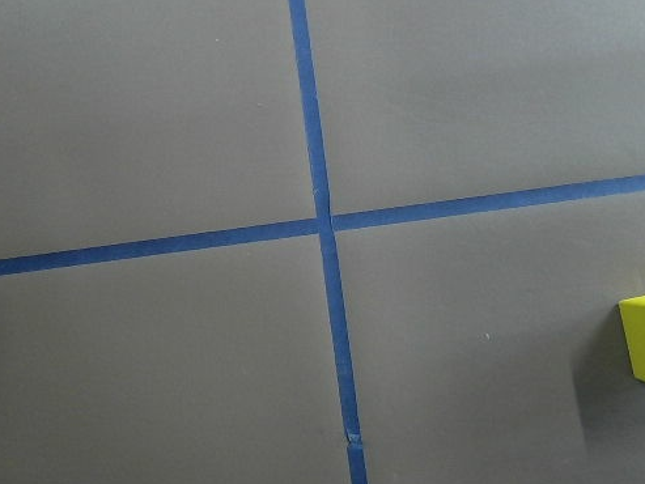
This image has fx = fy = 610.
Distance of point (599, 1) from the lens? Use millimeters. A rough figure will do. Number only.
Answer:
379
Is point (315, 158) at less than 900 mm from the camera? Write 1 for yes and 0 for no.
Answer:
1
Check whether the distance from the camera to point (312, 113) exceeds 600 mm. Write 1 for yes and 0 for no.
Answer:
0
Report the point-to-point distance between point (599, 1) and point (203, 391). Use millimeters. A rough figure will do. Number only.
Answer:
343
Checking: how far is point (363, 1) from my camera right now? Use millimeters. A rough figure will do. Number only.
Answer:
382
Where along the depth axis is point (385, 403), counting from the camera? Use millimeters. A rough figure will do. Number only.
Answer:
372
